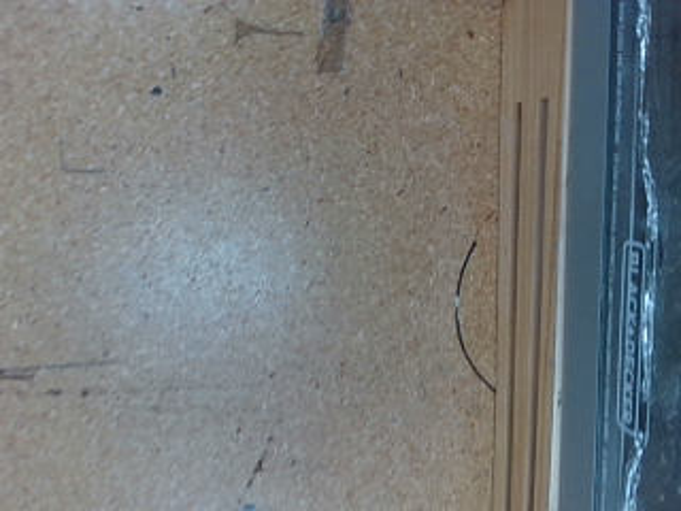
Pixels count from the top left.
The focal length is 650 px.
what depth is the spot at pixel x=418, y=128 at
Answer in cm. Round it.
Estimated at 29 cm.
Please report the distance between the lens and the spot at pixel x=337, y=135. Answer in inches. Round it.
11 in.
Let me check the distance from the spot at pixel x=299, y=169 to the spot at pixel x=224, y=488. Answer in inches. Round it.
Around 6 in, point to point.
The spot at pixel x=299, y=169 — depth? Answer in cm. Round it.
About 28 cm from the camera.
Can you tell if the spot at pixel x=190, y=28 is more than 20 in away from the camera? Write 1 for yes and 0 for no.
0
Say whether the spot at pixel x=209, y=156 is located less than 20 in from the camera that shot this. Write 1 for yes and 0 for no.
1
